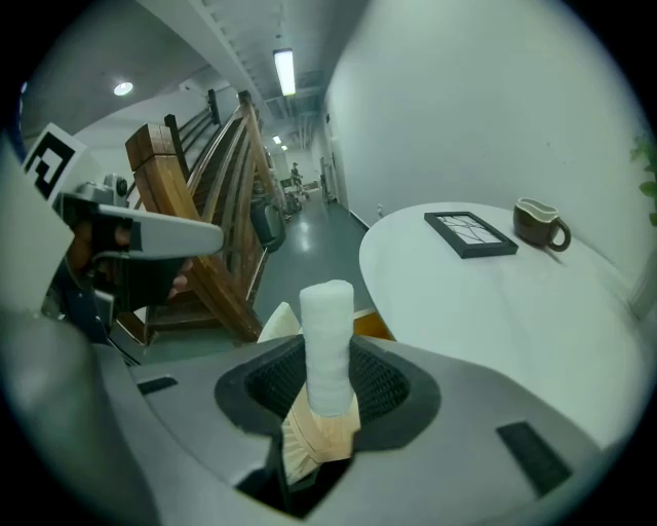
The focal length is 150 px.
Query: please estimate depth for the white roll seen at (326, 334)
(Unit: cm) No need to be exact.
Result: Looks like 9 centimeters.
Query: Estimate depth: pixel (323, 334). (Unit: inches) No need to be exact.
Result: Depth: 4 inches.
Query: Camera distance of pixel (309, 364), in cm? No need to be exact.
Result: Pixel (309, 364) sits about 10 centimeters away.
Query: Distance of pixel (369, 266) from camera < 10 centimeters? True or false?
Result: False
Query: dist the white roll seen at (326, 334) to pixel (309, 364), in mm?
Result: Estimated: 30 millimeters.
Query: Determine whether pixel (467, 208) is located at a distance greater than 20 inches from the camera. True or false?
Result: False
